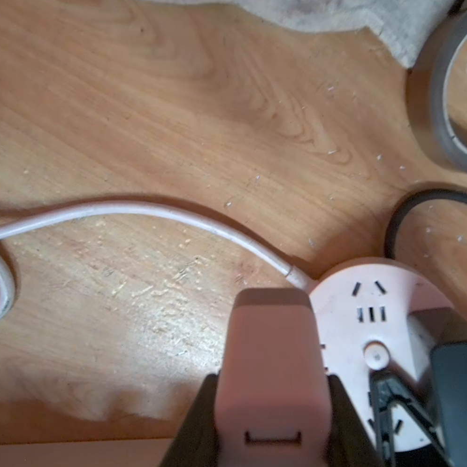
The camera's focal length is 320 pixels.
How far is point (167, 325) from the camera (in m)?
0.208
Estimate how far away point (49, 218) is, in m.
0.181
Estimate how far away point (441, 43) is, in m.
0.183
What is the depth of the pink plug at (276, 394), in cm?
7.0
